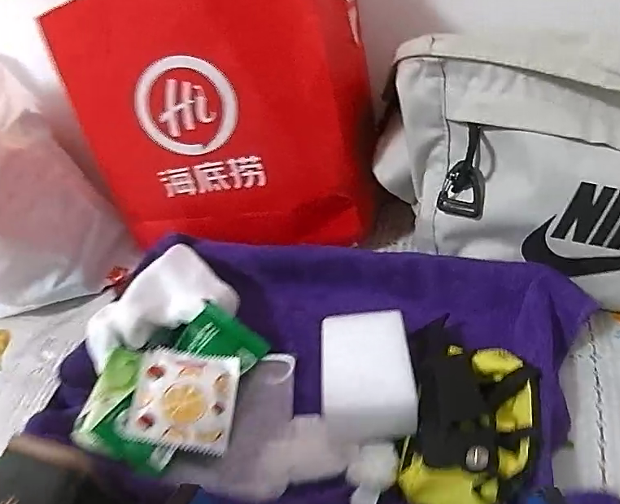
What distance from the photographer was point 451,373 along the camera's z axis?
0.866ft

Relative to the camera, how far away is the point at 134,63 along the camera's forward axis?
14.03 inches

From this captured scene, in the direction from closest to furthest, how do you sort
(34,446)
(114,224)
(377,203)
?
(34,446), (377,203), (114,224)

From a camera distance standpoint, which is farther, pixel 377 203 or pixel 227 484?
pixel 377 203

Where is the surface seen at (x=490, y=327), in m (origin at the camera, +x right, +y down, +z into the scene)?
(0.122, 0.049, 0.320)

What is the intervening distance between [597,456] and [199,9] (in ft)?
1.27

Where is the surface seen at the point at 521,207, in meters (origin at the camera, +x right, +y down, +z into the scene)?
(0.137, -0.034, 0.309)

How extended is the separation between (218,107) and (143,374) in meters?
0.20

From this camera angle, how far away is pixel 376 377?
265 millimetres

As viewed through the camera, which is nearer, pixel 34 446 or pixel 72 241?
pixel 34 446

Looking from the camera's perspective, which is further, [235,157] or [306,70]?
[235,157]

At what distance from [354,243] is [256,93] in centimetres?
15.3

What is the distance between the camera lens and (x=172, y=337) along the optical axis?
1.174ft

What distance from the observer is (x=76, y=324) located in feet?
1.47

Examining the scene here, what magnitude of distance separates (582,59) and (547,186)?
97mm

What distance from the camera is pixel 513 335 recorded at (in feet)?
1.00

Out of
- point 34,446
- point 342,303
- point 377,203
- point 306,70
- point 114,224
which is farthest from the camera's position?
point 114,224

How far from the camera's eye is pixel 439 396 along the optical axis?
25.2 cm

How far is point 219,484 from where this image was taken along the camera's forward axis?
271 millimetres

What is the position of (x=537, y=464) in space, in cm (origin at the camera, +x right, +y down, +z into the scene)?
(10.9, 9.9, 20.7)

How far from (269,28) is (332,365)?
22.9 centimetres

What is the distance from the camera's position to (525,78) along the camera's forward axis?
293 millimetres

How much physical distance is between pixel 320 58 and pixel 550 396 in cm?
26.2
